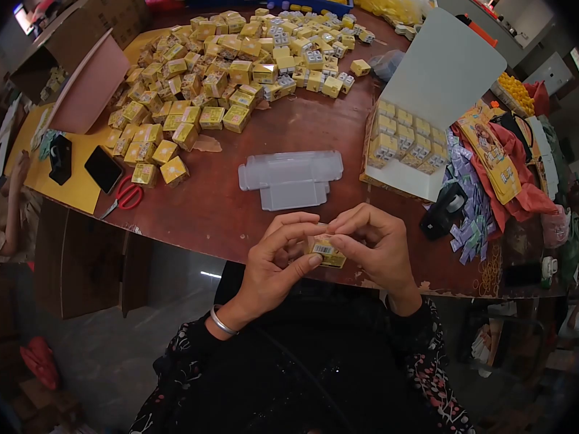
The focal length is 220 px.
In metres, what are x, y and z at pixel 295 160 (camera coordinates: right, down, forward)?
(0.013, -0.114, 0.435)

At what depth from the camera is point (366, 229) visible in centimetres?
30.1

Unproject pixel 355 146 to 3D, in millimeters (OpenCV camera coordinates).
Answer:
(161, -172, 502)

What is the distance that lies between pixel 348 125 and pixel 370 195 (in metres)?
0.188

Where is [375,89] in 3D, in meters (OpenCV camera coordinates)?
(0.257, -0.379, 0.549)

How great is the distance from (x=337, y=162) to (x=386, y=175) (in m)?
0.131

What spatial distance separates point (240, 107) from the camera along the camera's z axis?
44.8 cm

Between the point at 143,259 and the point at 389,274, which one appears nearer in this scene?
the point at 389,274

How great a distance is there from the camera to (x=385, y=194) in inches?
19.04

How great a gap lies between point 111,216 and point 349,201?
553 mm

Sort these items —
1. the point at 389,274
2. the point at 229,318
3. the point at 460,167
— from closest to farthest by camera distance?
the point at 389,274 < the point at 229,318 < the point at 460,167

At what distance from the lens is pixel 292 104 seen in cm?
50.2

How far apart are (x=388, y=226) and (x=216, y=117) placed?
0.413m

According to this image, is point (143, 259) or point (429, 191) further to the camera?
point (143, 259)

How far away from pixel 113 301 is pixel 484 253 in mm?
1396

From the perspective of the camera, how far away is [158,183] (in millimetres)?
429

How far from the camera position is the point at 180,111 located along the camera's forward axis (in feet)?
1.427

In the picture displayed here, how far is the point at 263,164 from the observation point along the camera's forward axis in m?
0.428

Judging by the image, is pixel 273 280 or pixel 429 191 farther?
pixel 429 191

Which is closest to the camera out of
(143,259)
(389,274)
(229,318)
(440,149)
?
(389,274)

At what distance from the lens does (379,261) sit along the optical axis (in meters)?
0.241

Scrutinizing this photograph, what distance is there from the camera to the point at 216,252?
41.9 cm

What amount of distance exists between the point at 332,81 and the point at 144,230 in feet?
1.889
